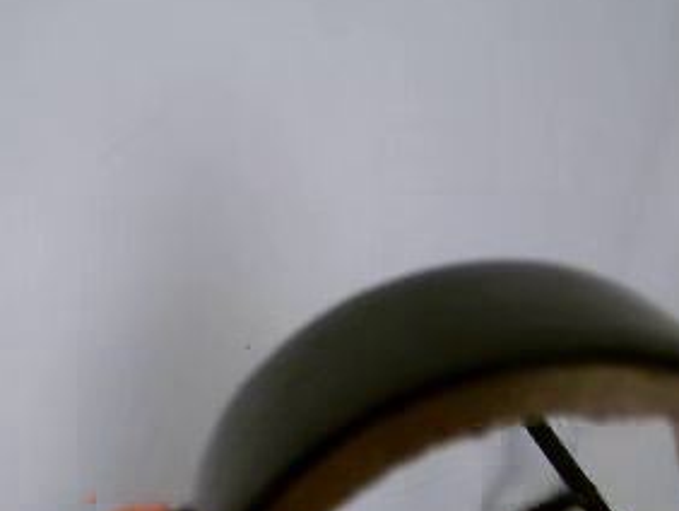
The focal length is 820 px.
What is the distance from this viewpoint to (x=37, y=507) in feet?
0.707

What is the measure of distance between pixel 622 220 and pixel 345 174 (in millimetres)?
217

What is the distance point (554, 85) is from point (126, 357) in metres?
0.231

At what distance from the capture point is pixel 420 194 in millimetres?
317

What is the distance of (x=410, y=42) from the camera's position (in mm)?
294

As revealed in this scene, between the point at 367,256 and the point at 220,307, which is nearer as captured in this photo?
the point at 220,307

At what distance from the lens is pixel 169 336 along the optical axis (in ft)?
0.784

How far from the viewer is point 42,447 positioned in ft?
0.700

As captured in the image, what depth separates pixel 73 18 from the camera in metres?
0.196

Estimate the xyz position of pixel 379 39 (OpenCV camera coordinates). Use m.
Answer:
(0.013, -0.071, 0.283)

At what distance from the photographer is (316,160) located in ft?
0.890

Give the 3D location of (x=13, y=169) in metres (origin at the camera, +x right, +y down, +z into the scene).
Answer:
(-0.077, -0.020, 0.192)

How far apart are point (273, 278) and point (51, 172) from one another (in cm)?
8.8

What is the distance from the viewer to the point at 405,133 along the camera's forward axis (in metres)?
0.303

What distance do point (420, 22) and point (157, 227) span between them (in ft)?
0.416

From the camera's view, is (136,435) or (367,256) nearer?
(136,435)

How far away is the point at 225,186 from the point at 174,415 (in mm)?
72

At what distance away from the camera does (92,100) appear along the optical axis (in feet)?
0.670

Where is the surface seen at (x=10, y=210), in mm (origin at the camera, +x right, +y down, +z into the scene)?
(-79, -11, 194)
